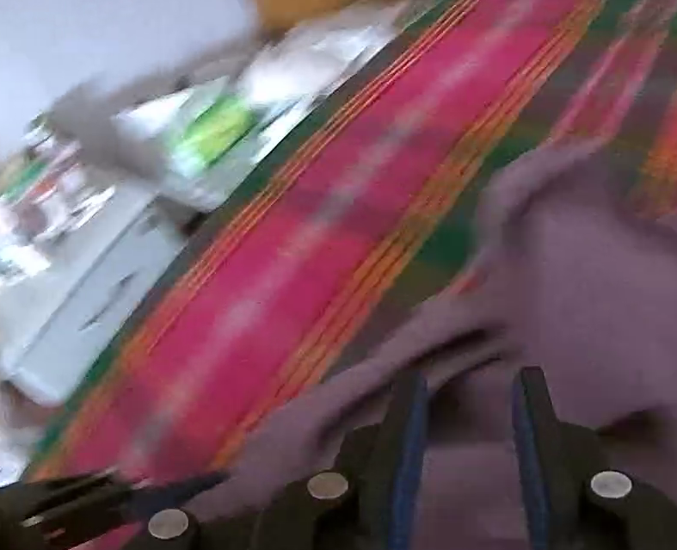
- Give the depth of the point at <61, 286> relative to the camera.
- ~79.3 centimetres.
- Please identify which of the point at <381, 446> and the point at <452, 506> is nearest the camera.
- The point at <381, 446>.
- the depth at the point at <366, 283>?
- ~31.2 centimetres.
